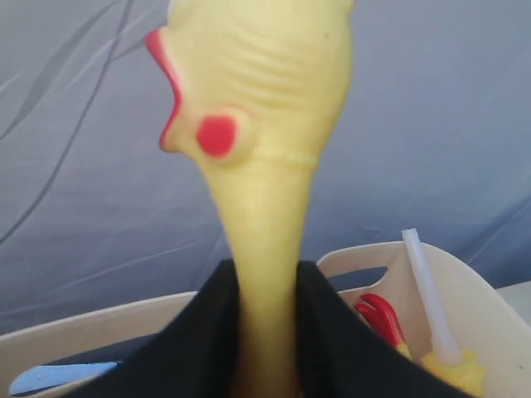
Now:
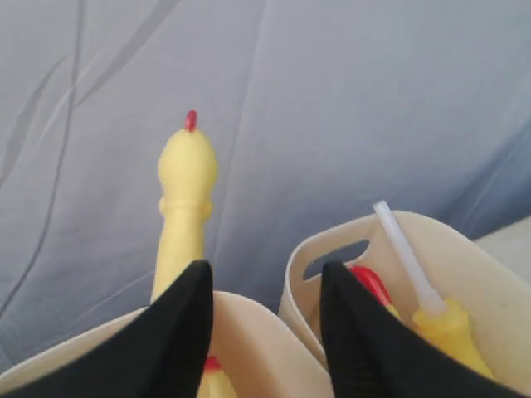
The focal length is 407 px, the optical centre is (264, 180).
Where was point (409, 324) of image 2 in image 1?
[418, 363]
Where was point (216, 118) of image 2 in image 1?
hidden
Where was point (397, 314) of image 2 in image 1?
[409, 353]
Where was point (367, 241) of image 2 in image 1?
[385, 269]
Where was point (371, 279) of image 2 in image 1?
[386, 311]
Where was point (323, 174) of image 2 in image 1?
[340, 192]
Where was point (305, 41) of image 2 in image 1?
[362, 48]
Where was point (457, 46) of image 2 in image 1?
[503, 91]
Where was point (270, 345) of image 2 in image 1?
hidden
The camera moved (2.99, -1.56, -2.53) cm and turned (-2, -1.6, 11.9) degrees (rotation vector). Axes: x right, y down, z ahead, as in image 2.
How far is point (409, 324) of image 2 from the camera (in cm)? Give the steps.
Match in image 1: (418, 363)
Lens distortion: small
Without the rotation = (418, 363) rotated by (2, 1.6, -11.9) degrees = (462, 312)
Shift in x = 462 − 409 = 53 px
Pixels from centre = 462 − 264 = 198 px
Depth = (focal length × move right − pixels from centre × move ahead) / shift = (407 × 2.99 − 198 × (-2.53)) / 53 = (1216.93 − (-500.94)) / 53 = 1717.87 / 53 = 32.4 cm
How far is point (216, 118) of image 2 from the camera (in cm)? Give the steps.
Match in image 1: hidden, so can't triangulate
Estimated depth ≈ 37.6 cm
